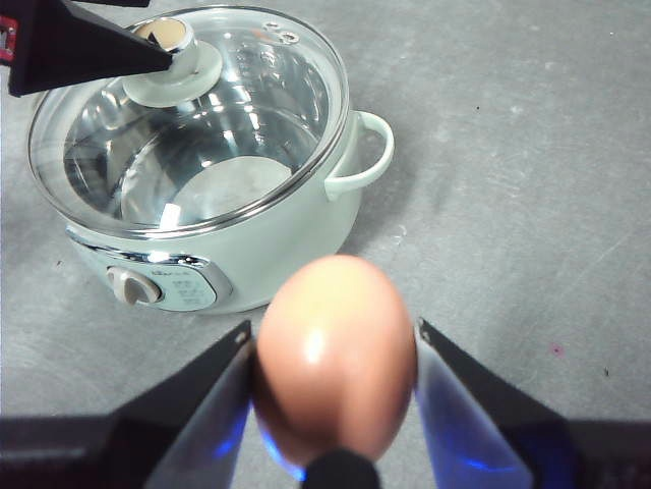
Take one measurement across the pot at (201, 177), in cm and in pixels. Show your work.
True size ≈ 23.8 cm
Edge pixels: (79, 253), (340, 59)
Size in pixels = √((340 − 79)² + (253 − 59)²) = 325 px
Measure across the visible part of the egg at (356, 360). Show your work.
True size ≈ 4.0 cm
Edge pixels: (255, 360), (415, 360)
Size in pixels = 415 − 255 = 160 px
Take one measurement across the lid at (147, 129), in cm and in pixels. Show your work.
True size ≈ 23.8 cm
Edge pixels: (30, 155), (347, 87)
Size in pixels = √((347 − 30)² + (155 − 87)²) = 324 px
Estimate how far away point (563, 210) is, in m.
0.428
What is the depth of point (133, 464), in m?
0.063
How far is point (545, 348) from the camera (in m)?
0.362
